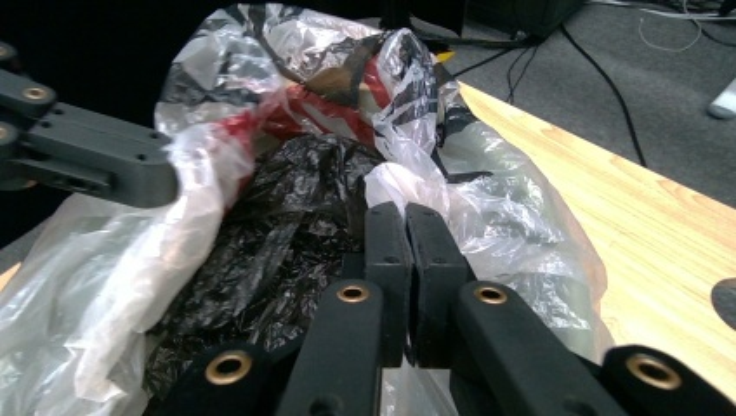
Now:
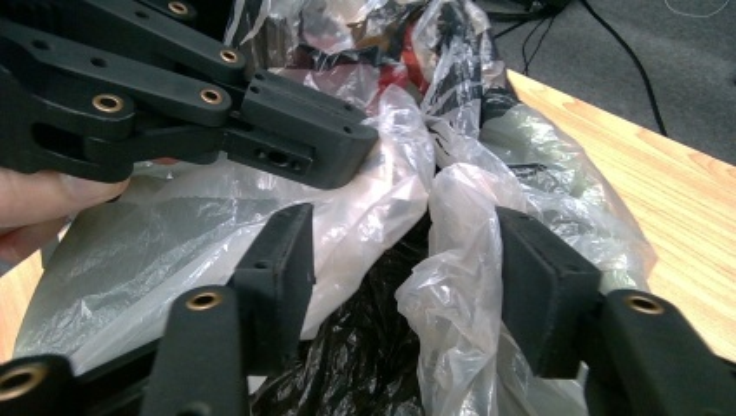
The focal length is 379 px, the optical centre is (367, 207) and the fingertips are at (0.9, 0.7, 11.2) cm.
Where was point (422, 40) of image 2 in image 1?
[386, 70]
